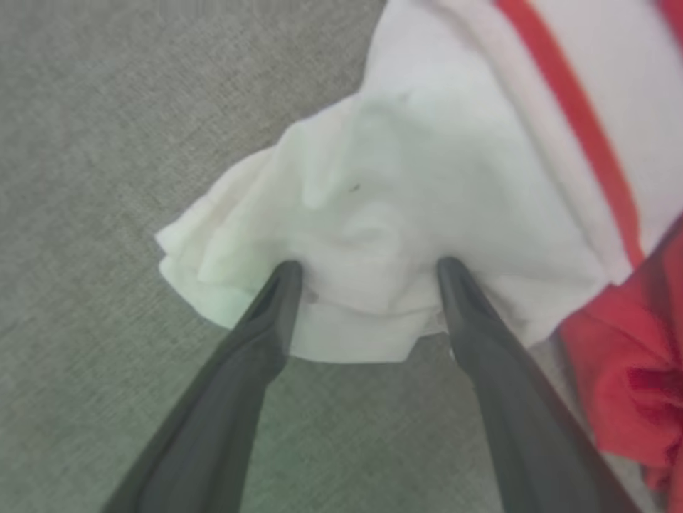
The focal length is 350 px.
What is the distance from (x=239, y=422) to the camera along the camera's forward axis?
0.231ft

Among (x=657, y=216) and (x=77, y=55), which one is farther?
(x=77, y=55)

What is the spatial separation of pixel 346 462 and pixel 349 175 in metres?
0.079

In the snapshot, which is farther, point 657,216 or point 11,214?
point 11,214

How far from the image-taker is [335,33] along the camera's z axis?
0.095 m

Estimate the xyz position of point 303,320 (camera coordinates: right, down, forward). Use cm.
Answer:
(-1.1, 1.8, 10.1)

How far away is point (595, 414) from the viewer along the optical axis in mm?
89

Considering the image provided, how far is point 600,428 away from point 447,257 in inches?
2.57

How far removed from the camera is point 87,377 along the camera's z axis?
0.341ft

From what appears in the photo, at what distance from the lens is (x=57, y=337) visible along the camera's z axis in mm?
105

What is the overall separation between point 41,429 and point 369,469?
0.094 meters

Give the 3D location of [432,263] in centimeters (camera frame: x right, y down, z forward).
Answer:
(2.6, 0.2, 9.7)

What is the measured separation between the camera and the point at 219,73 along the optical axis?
0.325 ft

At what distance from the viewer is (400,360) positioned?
97 mm

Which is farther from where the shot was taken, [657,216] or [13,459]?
[13,459]

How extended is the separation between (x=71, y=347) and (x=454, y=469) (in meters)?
0.113

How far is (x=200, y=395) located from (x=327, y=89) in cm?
8.0

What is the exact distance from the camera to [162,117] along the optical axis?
0.331 ft

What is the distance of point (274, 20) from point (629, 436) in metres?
0.155

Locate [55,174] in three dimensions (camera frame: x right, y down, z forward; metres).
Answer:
(-0.081, -0.023, 0.105)

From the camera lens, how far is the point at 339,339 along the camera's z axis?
9.9 centimetres
